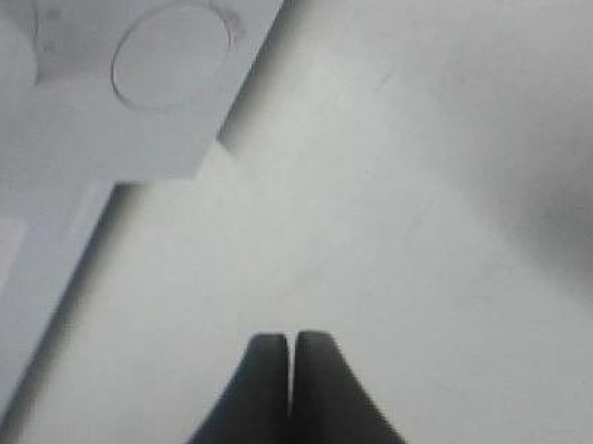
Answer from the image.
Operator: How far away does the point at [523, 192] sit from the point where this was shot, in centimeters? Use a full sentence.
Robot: The depth of the point at [523, 192] is 17.1 centimeters.
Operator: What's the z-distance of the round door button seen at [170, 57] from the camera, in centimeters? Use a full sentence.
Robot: The round door button seen at [170, 57] is at a depth of 19.0 centimeters.
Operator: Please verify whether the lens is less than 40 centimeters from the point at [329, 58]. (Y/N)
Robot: Y
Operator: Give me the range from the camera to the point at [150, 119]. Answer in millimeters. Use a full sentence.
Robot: In this image, the depth of the point at [150, 119] is roughly 203 millimeters.
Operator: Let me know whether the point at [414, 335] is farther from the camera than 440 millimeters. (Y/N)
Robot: N
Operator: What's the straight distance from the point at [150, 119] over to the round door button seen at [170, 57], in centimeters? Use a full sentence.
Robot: Measured point to point, the point at [150, 119] and the round door button seen at [170, 57] are 2.1 centimeters apart.
